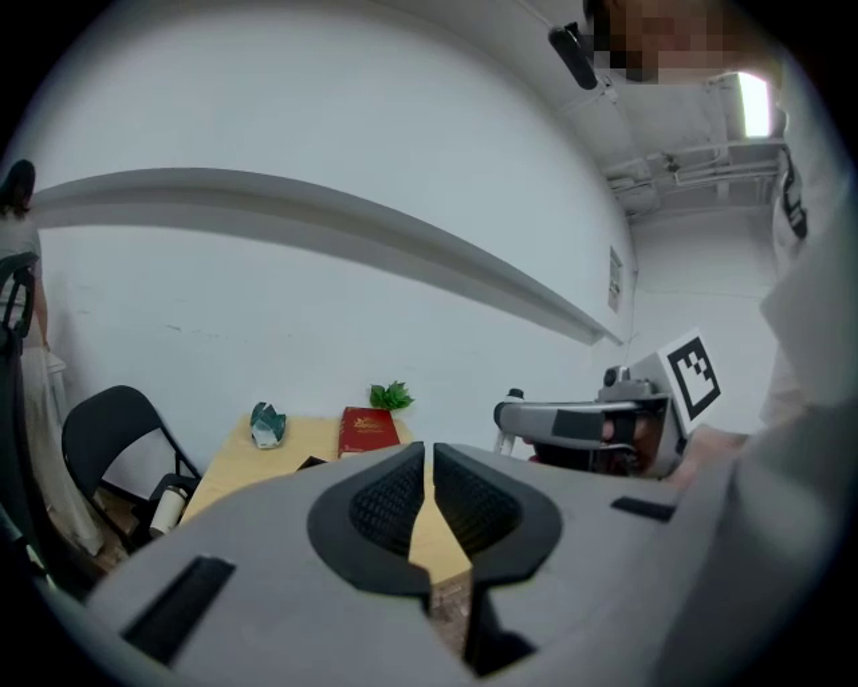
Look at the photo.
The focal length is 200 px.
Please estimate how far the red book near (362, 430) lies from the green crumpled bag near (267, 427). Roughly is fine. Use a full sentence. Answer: From the red book near (362, 430) to the green crumpled bag near (267, 427) it is 29cm.
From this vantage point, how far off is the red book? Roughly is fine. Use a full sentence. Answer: The photo places the red book at a depth of 61cm.
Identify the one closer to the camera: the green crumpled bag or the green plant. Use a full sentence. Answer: In the depth comparison of the green crumpled bag and the green plant, the closer one is the green crumpled bag.
